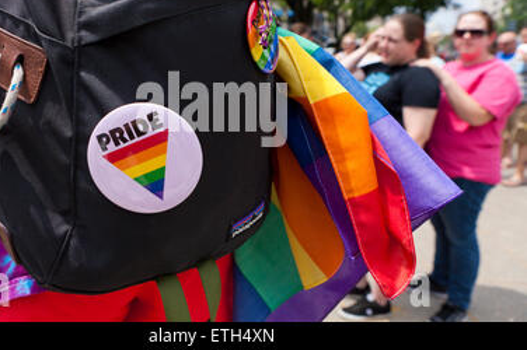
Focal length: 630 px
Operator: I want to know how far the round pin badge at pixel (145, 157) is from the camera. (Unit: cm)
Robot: 51.3 centimetres
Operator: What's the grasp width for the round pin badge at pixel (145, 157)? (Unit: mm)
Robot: 88 millimetres
